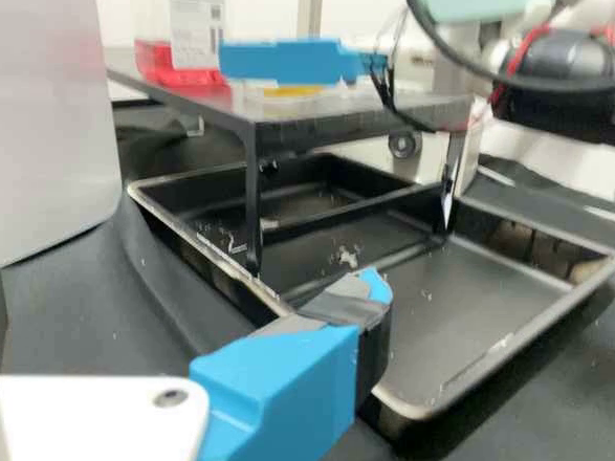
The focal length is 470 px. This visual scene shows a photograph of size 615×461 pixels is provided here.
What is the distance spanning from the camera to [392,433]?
9.93 inches

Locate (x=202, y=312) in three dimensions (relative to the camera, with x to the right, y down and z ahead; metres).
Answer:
(-0.081, 0.064, 0.363)

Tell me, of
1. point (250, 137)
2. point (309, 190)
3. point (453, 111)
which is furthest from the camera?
point (309, 190)

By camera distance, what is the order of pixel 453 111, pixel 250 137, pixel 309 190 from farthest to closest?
pixel 309 190, pixel 453 111, pixel 250 137

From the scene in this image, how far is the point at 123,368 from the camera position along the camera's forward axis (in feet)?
1.005

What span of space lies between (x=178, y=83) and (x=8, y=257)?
21.1 cm

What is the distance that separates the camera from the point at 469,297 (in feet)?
1.313

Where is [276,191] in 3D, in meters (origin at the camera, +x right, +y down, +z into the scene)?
(-0.040, -0.050, 0.597)

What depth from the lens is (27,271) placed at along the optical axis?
0.403 m

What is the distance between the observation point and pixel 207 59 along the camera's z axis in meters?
0.434

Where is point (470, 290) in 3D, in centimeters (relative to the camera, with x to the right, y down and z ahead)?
(14.3, 5.3, 40.9)

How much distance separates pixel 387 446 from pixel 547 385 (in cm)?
12.6

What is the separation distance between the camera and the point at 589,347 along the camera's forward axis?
1.145 ft

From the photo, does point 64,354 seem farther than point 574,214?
No

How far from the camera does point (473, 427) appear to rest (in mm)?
276

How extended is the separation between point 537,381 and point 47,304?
35.7cm

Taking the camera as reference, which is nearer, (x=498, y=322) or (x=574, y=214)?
(x=498, y=322)

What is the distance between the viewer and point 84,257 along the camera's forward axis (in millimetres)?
430

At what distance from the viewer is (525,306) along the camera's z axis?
0.392 meters

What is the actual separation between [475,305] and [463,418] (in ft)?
0.417

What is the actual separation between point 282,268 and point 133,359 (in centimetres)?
15.7

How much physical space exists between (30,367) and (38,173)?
186 mm

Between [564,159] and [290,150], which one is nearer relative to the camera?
[290,150]
